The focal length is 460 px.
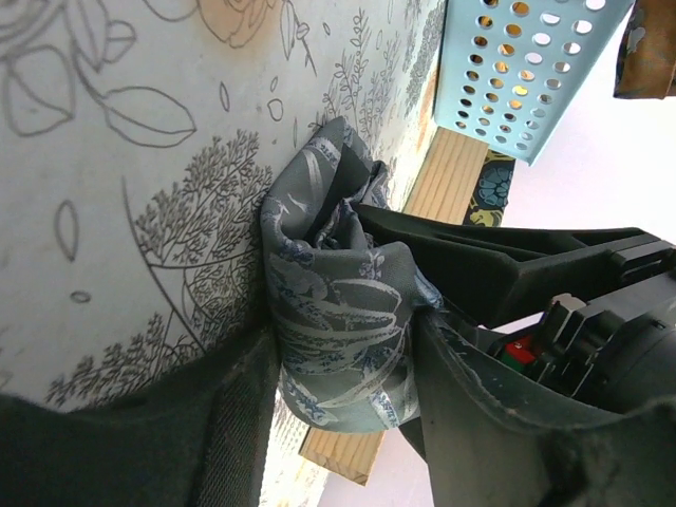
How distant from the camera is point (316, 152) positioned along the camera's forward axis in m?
0.131

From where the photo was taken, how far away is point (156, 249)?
80 mm

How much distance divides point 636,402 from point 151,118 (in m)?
0.140

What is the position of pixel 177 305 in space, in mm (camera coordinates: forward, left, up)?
(93, 32, -11)

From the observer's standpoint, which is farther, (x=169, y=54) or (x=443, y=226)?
(x=443, y=226)

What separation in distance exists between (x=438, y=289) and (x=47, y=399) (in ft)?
0.348

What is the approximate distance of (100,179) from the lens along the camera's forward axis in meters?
0.062

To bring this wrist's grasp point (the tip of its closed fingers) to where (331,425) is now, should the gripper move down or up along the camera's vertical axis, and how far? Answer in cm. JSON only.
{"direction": "down", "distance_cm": 3.4}

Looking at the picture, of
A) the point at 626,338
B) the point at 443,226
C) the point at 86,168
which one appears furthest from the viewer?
the point at 443,226

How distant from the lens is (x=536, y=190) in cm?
67.5

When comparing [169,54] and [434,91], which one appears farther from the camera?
[434,91]

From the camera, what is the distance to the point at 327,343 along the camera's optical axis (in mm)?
120

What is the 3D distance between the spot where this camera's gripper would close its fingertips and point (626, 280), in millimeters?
99

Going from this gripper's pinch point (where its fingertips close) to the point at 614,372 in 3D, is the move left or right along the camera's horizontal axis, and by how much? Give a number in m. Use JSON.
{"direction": "right", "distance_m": 0.078}

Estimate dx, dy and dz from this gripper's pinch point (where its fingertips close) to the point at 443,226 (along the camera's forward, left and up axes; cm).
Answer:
(2.7, -3.8, 3.0)

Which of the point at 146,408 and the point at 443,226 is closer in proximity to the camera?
the point at 146,408

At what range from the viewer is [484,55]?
26.5cm

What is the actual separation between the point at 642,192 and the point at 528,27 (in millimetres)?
469

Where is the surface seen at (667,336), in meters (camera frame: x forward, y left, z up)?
(0.135, -0.100, -0.025)

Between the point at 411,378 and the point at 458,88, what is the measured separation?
23.1 cm

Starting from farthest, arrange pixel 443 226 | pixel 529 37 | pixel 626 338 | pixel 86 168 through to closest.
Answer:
pixel 529 37, pixel 443 226, pixel 626 338, pixel 86 168

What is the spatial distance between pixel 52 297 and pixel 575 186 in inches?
27.17

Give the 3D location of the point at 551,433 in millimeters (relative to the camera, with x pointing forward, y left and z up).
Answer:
(45, -22, -18)

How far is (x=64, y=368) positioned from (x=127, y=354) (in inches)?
0.56

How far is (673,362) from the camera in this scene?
12.8 centimetres

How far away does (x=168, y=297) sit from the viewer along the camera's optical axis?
0.293 feet

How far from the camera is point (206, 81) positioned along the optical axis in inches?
3.02
